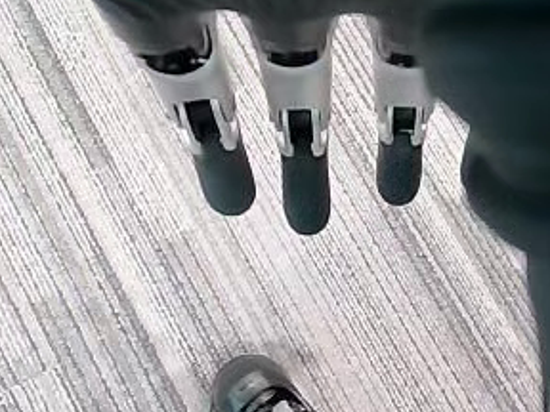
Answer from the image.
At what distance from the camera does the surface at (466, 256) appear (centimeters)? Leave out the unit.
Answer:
54.0
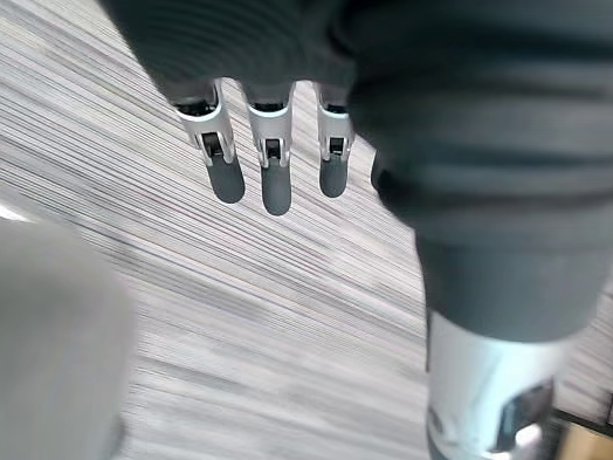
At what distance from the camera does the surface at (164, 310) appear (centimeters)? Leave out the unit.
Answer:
50.0
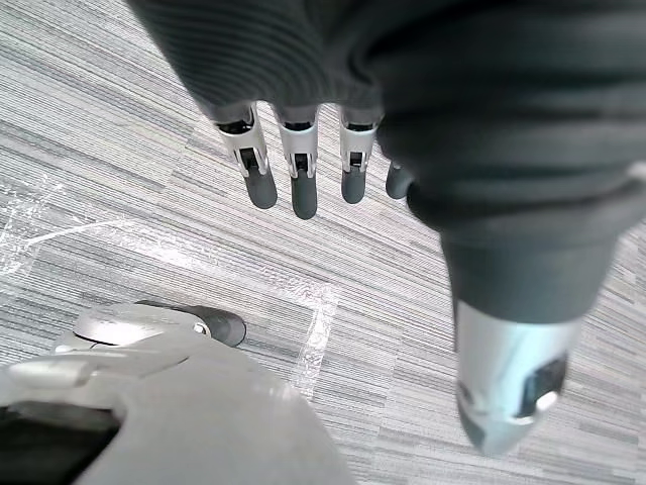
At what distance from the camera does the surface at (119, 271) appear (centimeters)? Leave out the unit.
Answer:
48.3
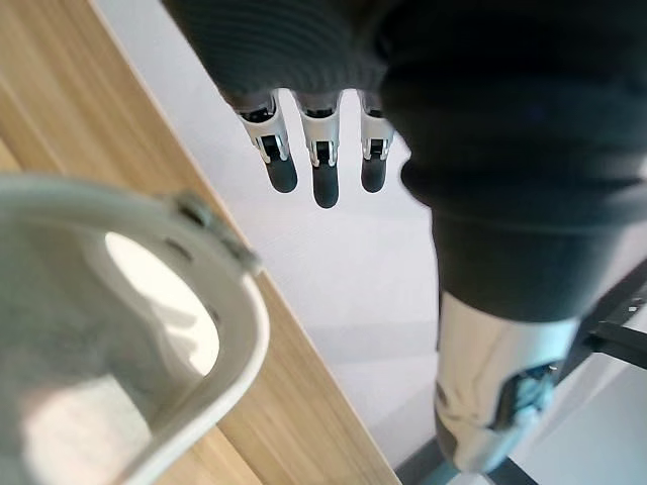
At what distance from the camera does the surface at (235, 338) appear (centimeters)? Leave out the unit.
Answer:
13.0
